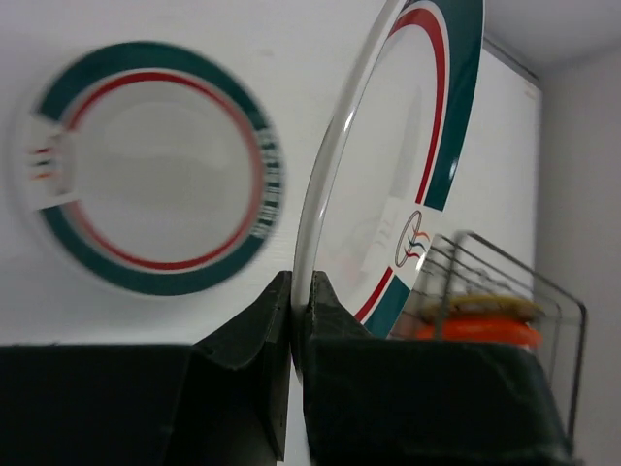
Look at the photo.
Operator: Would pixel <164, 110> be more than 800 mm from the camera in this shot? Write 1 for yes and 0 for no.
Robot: 0
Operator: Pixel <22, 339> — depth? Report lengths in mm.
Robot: Pixel <22, 339> sits about 252 mm away.
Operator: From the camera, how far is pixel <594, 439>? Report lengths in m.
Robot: The camera is 0.711 m from pixel <594, 439>.
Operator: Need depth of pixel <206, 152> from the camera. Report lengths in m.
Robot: Its depth is about 0.322 m.
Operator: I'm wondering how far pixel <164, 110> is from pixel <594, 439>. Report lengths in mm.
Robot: My estimate is 909 mm.
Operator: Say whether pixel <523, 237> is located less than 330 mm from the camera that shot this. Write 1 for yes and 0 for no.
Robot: 0
